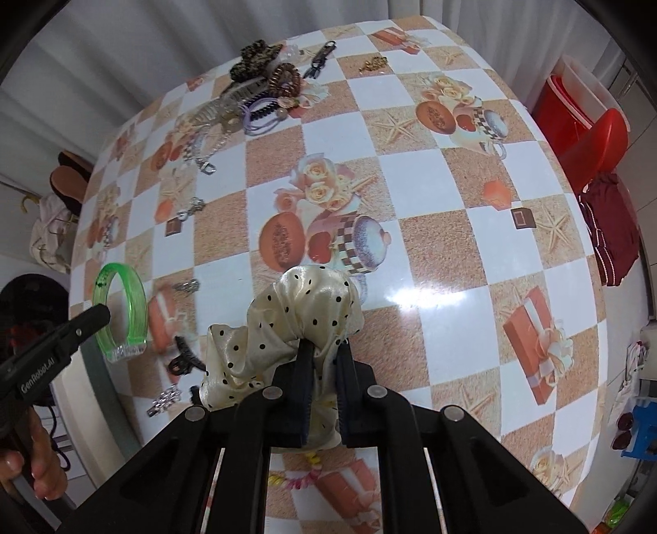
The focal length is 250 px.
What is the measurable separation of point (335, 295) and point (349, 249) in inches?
3.63

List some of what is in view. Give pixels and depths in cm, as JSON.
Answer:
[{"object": "cream polka-dot scrunchie", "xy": [296, 325], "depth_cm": 10.9}]

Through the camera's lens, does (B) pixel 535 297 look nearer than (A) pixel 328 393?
No

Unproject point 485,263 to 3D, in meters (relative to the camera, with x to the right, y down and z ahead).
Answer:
(0.131, -0.013, 0.173)

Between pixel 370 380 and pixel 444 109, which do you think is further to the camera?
pixel 444 109

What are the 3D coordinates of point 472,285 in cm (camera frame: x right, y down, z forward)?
(11.8, 0.4, 17.3)

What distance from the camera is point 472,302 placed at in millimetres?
171

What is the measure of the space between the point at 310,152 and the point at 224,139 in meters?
0.116

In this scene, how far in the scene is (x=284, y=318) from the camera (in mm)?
110

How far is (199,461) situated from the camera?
0.158 ft

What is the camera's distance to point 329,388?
10.0cm

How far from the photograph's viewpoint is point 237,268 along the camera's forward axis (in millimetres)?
214

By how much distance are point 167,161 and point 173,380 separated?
0.894ft

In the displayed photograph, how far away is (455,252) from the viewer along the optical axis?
180 millimetres

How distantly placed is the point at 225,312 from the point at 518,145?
33.8 cm

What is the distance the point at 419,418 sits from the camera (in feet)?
0.215

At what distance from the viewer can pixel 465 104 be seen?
0.197 metres

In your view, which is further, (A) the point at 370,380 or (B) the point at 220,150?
(B) the point at 220,150
